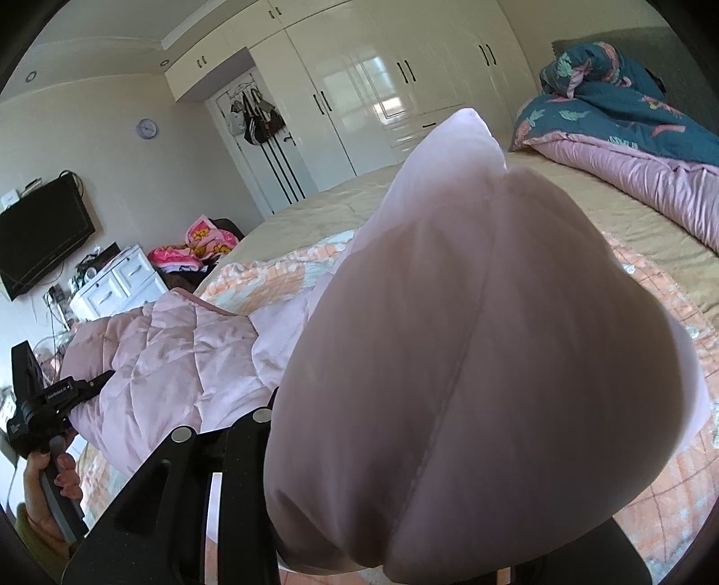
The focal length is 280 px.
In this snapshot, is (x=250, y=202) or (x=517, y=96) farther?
(x=250, y=202)

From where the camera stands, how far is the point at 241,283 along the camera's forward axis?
0.71 metres

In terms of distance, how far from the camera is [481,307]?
0.193 ft

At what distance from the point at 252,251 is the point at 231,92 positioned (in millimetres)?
2788

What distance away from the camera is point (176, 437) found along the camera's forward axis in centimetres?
6.2

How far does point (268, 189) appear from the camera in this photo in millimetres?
3108

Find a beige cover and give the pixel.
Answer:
[561, 211]

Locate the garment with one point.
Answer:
[170,360]

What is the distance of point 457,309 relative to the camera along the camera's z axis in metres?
0.06

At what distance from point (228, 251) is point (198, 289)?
1.27 metres

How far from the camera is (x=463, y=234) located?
71 millimetres

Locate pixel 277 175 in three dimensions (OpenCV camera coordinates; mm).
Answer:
(-960, -1438, 2972)

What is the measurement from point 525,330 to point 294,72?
2775 millimetres

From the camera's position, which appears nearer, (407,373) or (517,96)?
(407,373)

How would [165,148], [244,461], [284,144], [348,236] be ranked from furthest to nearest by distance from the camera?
[284,144] > [165,148] > [348,236] > [244,461]

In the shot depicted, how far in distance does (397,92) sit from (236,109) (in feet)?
6.21

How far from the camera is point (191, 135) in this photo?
2.21 metres

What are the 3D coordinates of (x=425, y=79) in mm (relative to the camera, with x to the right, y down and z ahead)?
(583, -1867, 1789)

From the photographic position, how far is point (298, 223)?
1.09 metres
